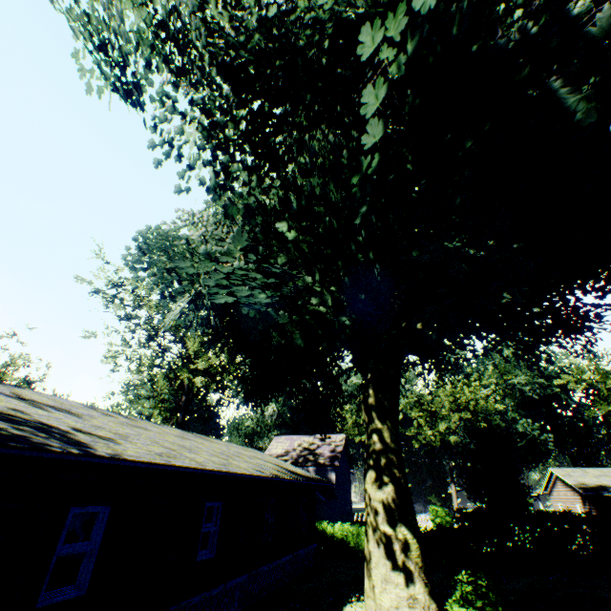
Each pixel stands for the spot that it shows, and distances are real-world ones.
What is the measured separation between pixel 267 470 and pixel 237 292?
978cm

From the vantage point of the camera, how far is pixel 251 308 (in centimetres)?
751

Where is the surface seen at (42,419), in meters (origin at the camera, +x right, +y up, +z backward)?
(-6.04, -2.62, -7.02)

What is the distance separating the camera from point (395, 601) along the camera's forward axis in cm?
878

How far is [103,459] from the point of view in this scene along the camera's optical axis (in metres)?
6.16

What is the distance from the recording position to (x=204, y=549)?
12.5 m

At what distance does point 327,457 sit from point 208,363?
932 inches

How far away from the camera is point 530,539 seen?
791 inches

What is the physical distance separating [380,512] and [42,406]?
1084 cm

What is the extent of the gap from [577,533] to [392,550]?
1910cm

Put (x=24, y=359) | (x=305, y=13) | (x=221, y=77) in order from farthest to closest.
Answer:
(x=24, y=359) → (x=221, y=77) → (x=305, y=13)

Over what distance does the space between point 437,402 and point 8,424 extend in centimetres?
4801

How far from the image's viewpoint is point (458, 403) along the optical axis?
4800 centimetres

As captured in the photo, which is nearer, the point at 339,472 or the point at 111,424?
the point at 111,424

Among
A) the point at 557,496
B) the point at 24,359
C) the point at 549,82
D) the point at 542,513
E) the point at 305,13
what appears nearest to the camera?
the point at 549,82

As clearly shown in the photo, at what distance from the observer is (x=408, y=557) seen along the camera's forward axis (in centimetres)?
936

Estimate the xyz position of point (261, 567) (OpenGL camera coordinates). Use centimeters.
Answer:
(-194, -1144, -1334)

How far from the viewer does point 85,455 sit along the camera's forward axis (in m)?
5.79

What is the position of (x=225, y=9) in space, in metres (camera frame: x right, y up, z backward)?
(-1.71, 6.34, -6.54)

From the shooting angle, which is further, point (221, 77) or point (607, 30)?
point (221, 77)

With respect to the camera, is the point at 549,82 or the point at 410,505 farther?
the point at 410,505

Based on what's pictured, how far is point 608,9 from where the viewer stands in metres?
3.74

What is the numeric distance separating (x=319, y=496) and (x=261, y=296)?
109ft
